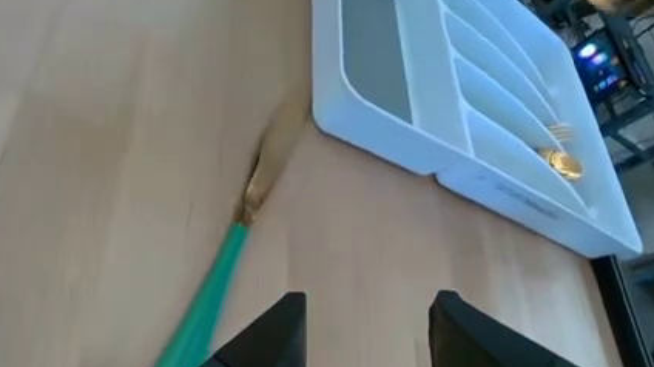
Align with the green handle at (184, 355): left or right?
Pretty sure it's left.
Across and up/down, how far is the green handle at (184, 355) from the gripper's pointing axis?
Go 0.073 meters to the left and 0.075 meters down.
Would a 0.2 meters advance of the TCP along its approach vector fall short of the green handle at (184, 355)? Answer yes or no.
no
